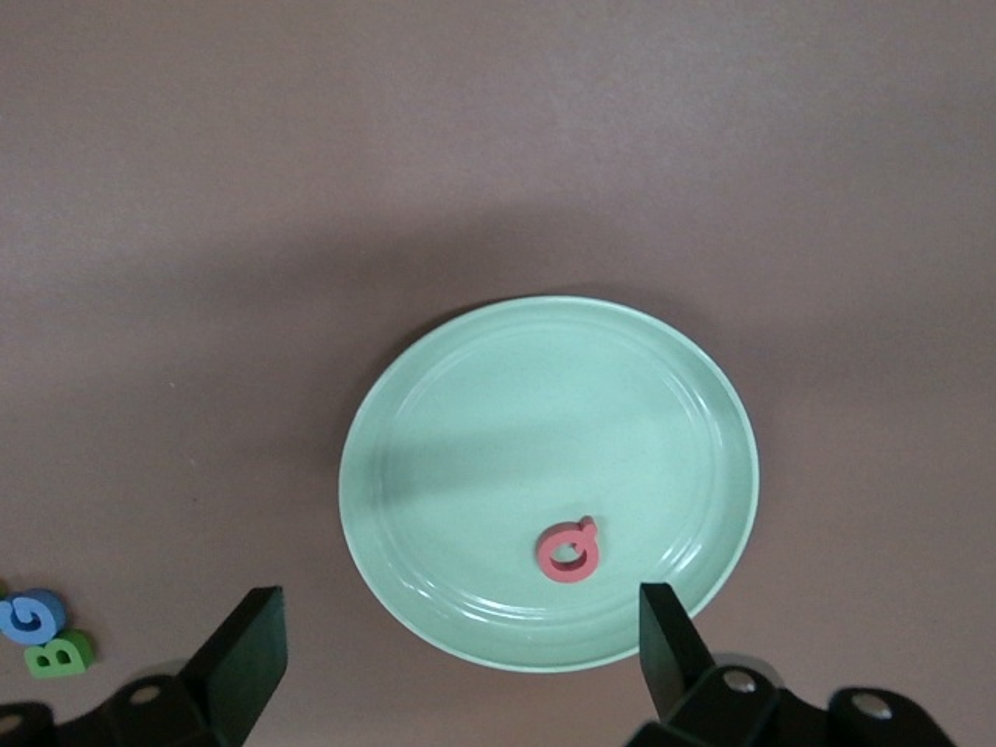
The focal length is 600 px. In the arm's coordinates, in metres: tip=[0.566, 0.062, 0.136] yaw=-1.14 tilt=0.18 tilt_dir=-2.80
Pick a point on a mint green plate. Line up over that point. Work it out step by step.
Mint green plate: at (514, 420)
Spot straight below the gripper: (480, 419)
Error right in the picture: about 0.016 m
Error up in the picture: about -0.001 m
Picture right, in the arm's axes = (cos(yaw), sin(yaw)) = (cos(-1.14), sin(-1.14)) = (0.418, -0.909)
Picture up, in the arm's axes = (-sin(yaw), cos(yaw)) = (0.909, 0.418)
Move = error right * picture right + error up * picture up = 0.016 * (0.418, -0.909) + (-0.001) * (0.909, 0.418) = (0.006, -0.015) m
Goal = tip + move = (0.566, 0.062) + (0.006, -0.015) = (0.572, 0.047) m
Length of the move = sqrt(0.006^2 + (-0.015)^2) = 0.016 m
Lined up before moving (within 0.02 m)? 0.016 < 0.02, so yes
